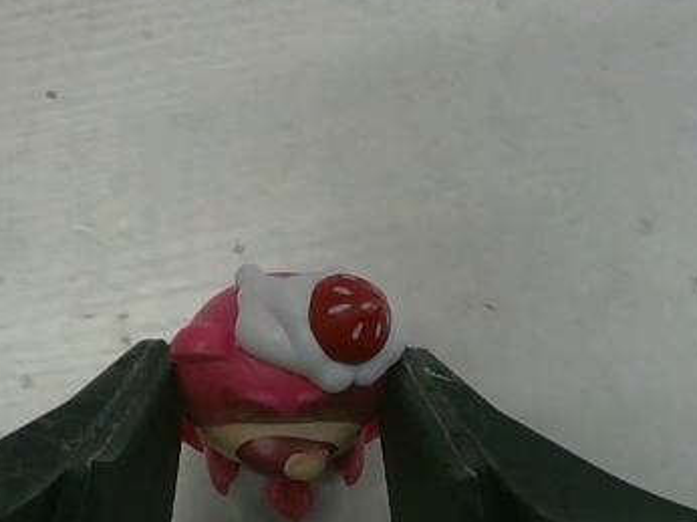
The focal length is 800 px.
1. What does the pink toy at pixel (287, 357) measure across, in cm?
About 3 cm.
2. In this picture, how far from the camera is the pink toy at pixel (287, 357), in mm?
120 mm from the camera.
